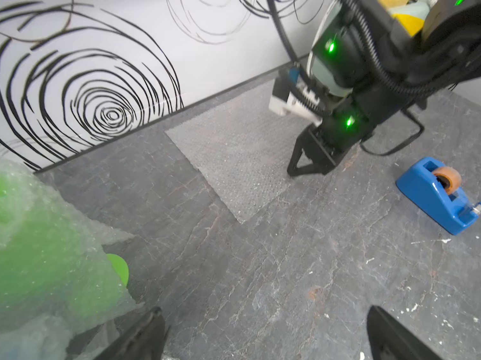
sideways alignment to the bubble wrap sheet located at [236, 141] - 2.3in to the left
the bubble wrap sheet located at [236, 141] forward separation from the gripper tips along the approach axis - 14.4in
